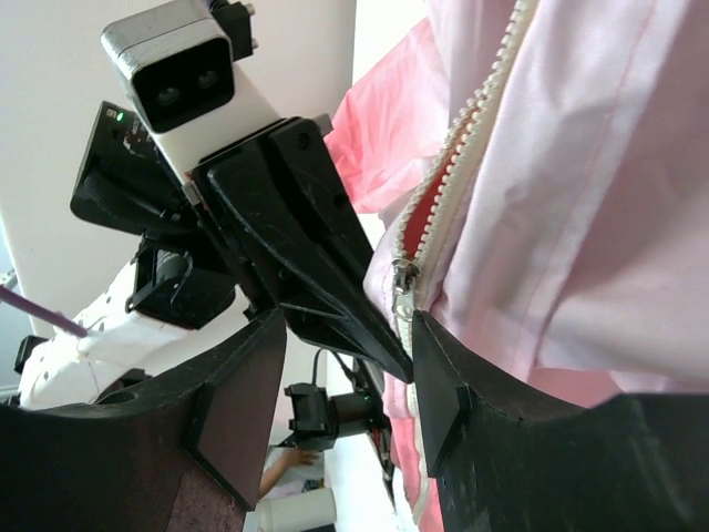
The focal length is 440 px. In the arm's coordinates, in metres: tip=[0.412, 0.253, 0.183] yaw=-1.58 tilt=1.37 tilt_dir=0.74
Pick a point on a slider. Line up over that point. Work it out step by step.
Slider: at (401, 278)
Going straight down, the gripper lands at: (451, 313)
Gap right in the image ≈ -0.002 m
Gap up in the image ≈ 0.013 m
Image right, in the arm's axes = (cos(yaw), sin(yaw)) = (cos(-1.58), sin(-1.58)) = (-0.009, -1.000)
Image up, in the arm's axes = (-sin(yaw), cos(yaw)) = (1.000, -0.009)
Move = gap right * image right + gap up * image up = -0.002 * (-0.009, -1.000) + 0.013 * (1.000, -0.009) = (0.013, 0.002) m
Goal = tip + move = (0.412, 0.253) + (0.013, 0.002) = (0.425, 0.255) m
Distance to move = sqrt(0.013^2 + 0.002^2) = 0.013 m
Already lined up (within 0.02 m)? 0.013 < 0.02, so yes
